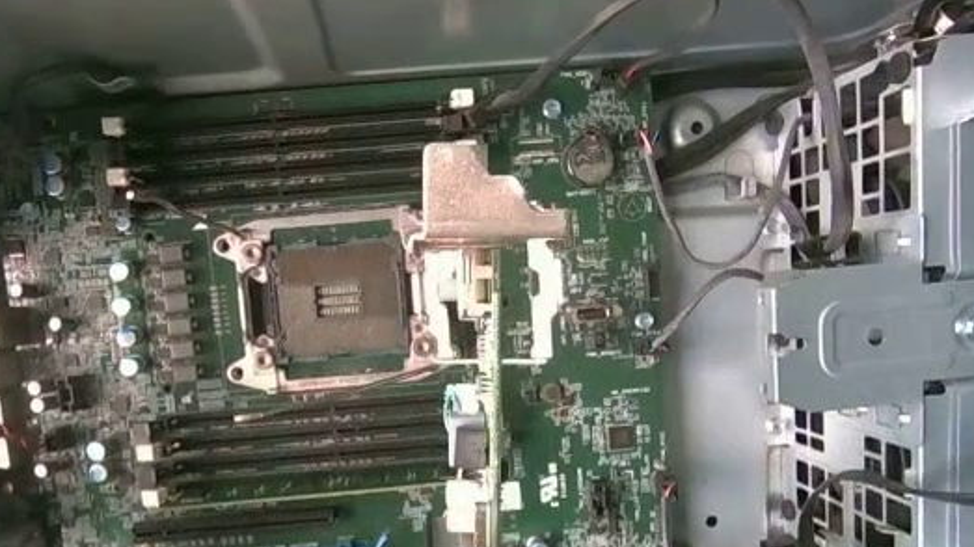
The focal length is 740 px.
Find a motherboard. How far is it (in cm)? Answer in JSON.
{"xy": [336, 332], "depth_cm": 32.2}
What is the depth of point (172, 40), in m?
0.260
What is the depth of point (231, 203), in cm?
31.6
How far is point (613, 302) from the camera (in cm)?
32.3
